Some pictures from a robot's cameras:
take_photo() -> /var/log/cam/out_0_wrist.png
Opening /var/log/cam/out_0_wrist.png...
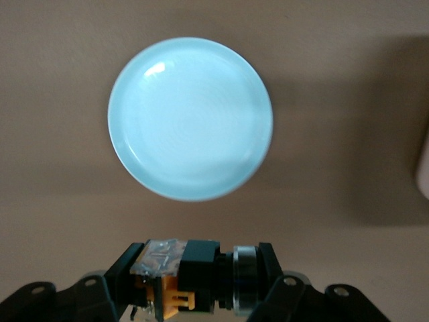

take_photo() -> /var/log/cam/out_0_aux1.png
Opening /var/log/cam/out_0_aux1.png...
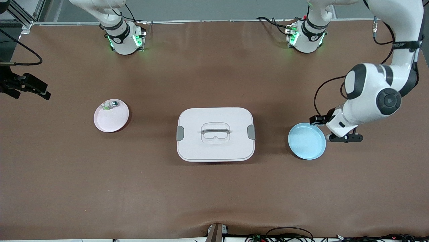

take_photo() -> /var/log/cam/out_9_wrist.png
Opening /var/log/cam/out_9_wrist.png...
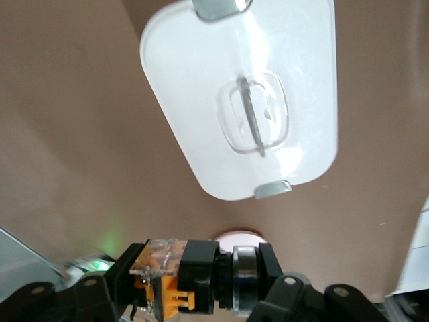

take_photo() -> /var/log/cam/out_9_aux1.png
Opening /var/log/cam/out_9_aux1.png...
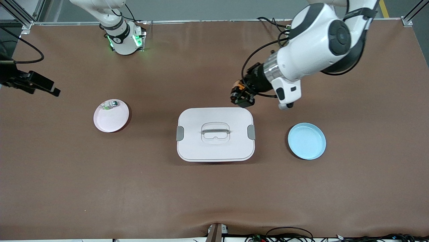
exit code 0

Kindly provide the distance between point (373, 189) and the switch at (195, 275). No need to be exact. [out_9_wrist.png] ~0.74 meters
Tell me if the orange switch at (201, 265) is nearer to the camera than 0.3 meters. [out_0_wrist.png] Yes
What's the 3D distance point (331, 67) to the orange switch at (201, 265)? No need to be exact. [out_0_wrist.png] ~0.28 meters
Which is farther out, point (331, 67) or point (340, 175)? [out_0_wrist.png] Point (340, 175)
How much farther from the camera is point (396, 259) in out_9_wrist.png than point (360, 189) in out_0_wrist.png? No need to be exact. 0.61 meters
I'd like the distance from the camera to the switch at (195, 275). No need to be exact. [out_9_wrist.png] ~0.12 meters
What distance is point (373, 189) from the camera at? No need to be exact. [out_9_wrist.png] ~0.71 meters
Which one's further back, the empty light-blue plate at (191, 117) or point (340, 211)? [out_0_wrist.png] Point (340, 211)
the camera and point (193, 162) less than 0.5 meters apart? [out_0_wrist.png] Yes
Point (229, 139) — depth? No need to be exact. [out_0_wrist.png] ~0.32 meters
